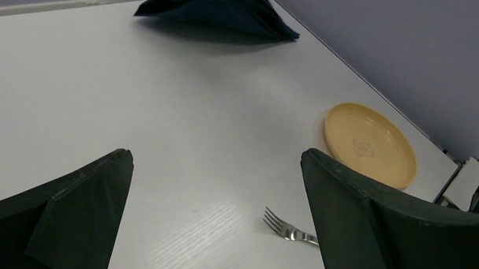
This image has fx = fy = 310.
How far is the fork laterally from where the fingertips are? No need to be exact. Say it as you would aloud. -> Right: nine centimetres.
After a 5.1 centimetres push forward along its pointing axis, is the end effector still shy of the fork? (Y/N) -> Y.
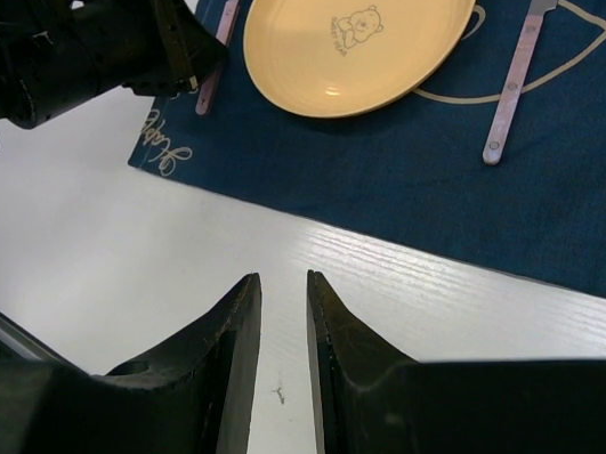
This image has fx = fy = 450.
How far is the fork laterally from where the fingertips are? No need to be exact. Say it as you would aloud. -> Left: eight centimetres.
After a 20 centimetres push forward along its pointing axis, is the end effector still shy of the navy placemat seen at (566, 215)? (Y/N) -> N.
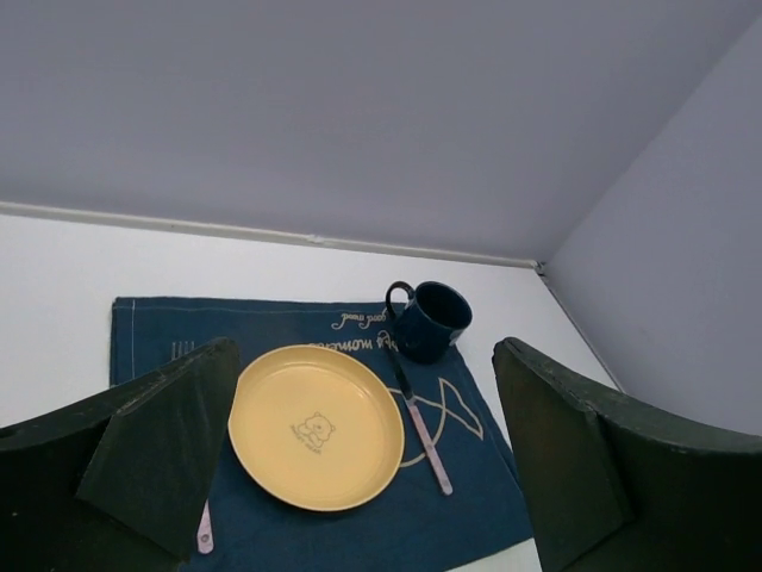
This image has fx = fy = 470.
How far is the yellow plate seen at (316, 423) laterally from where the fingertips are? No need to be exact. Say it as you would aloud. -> Left: seven centimetres.
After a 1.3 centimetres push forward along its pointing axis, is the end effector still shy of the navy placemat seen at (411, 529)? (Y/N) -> Y.
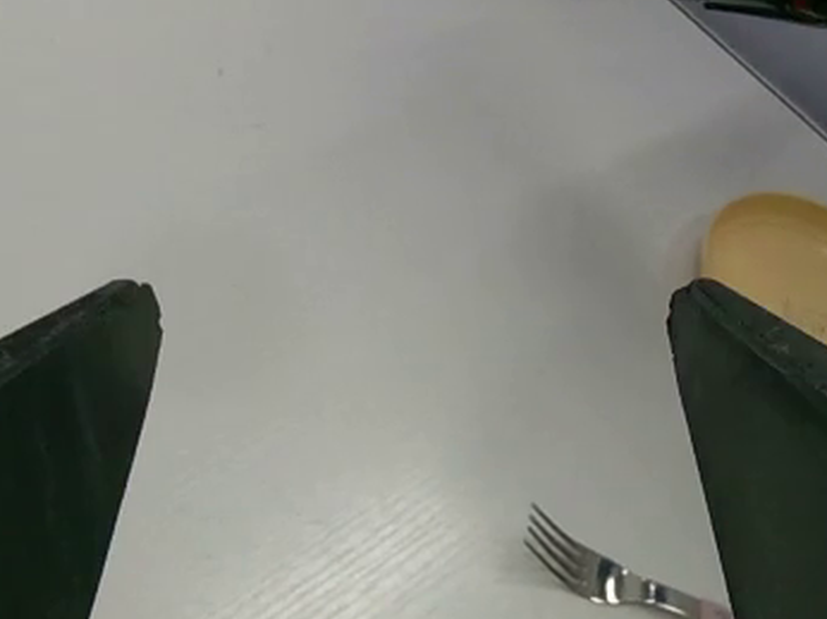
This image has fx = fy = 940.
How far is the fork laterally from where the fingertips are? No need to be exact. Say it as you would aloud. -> Right: seven centimetres.
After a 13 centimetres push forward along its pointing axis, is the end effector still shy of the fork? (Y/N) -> N.
